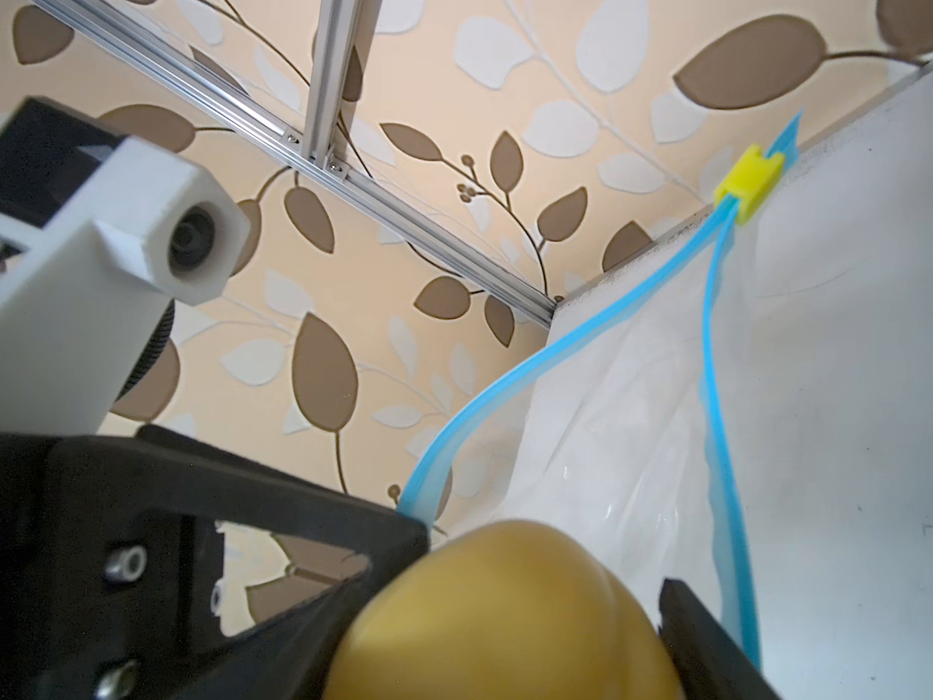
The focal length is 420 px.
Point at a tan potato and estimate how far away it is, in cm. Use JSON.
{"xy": [505, 653], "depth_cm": 6.8}
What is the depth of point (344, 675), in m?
0.070
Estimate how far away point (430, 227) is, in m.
0.671
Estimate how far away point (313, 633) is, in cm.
8.0
